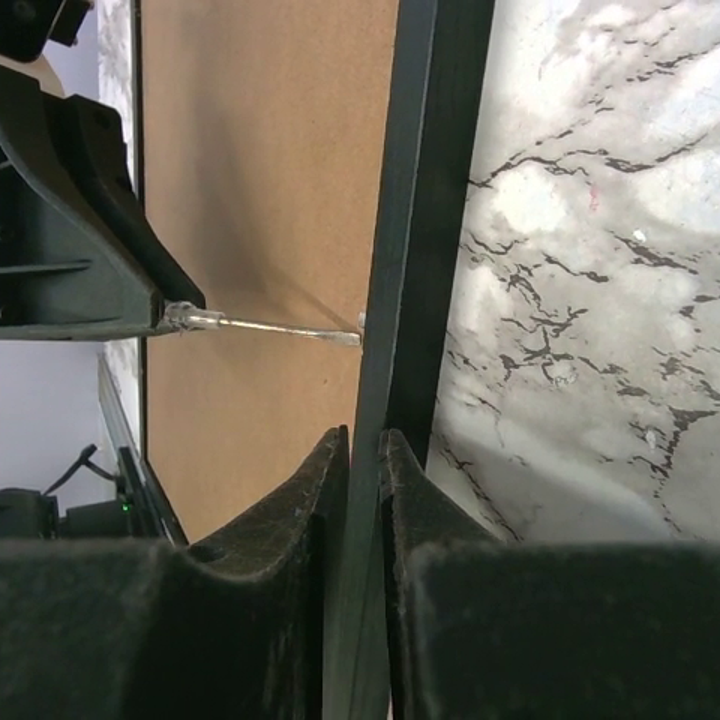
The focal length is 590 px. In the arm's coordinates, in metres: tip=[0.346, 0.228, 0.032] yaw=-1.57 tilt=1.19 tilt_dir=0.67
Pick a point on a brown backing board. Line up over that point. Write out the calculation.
Brown backing board: pixel (267, 90)
Spot straight below the gripper: (369, 441)
Gap right in the image ≈ -0.068 m
Gap up in the image ≈ 0.112 m
Image right, in the arm's axes = (cos(yaw), sin(yaw)) = (cos(-1.57), sin(-1.57)) = (0.001, -1.000)
Image up, in the arm's axes = (-sin(yaw), cos(yaw)) = (1.000, 0.001)
Move = gap right × image right + gap up × image up = -0.068 × (0.001, -1.000) + 0.112 × (1.000, 0.001) = (0.112, 0.068) m
Goal = tip + move = (0.346, 0.228) + (0.112, 0.068) = (0.458, 0.296) m
Distance to move = √(0.112² + 0.068²) = 0.131 m
Lined up already (within 0.02 m)? 0.131 ≥ 0.02, so no
